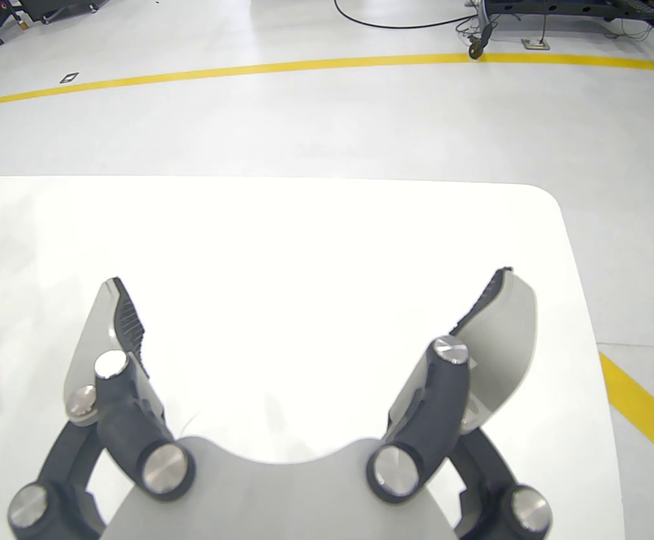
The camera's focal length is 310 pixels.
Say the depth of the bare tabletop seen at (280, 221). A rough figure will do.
about 14 in
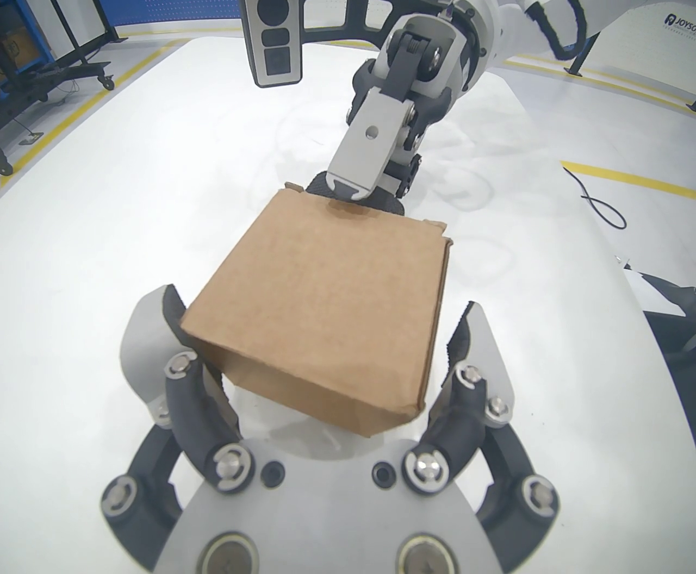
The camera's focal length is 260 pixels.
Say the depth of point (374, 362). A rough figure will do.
about 3 in
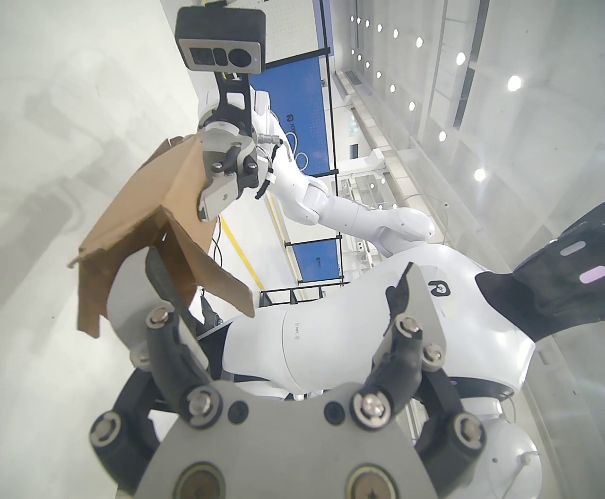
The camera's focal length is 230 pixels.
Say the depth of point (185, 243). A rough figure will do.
about 5 in
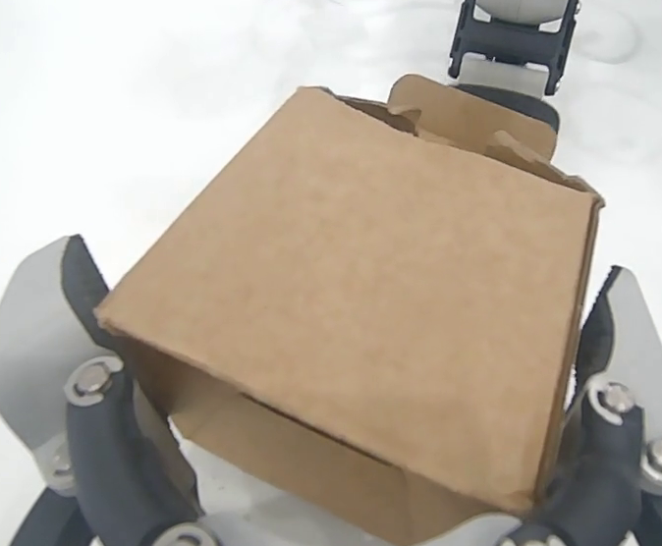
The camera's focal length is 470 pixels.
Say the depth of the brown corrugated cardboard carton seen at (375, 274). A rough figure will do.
about 4 in
